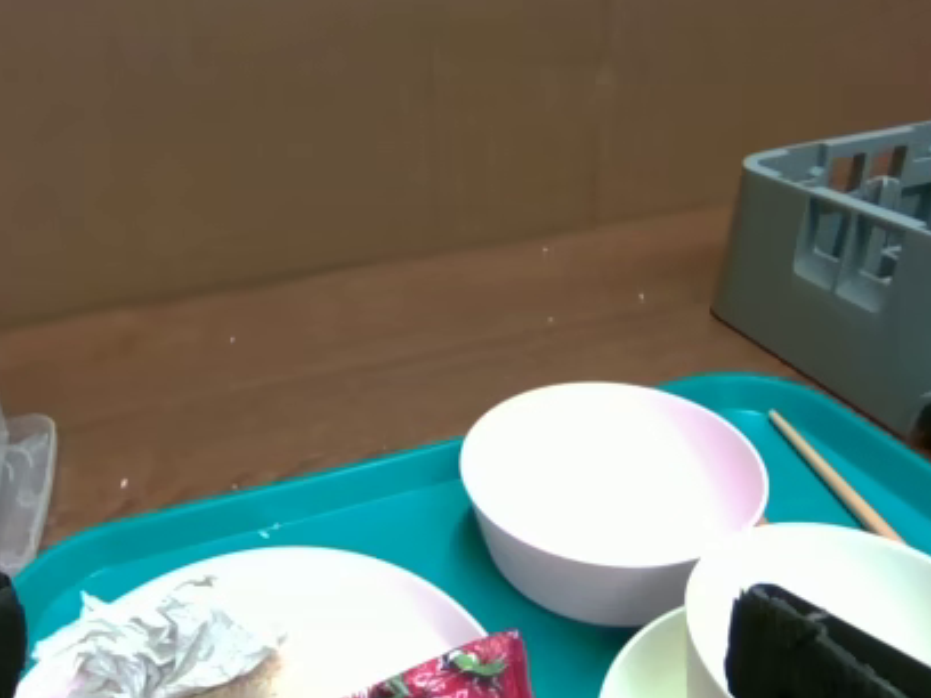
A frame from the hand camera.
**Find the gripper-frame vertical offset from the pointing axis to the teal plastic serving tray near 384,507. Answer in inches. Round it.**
For the arm to point straight at the teal plastic serving tray near 384,507, its up/down shift in gripper coordinates is 6 in down.

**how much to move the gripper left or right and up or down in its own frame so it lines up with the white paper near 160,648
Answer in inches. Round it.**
The alignment correction needed for the white paper near 160,648 in gripper coordinates is 3 in to the left and 5 in down.

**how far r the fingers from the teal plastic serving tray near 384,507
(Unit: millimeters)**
Straight-line range from the fingertips to the teal plastic serving tray near 384,507: 272 mm.

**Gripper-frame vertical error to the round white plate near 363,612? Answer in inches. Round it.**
The TCP, moving up or down in the end effector's frame to center on the round white plate near 363,612, needs to go 6 in down.

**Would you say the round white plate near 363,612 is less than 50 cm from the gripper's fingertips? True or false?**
True

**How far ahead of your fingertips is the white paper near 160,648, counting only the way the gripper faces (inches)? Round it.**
The fingertips would come level with the white paper near 160,648 after a forward move of 4 in.

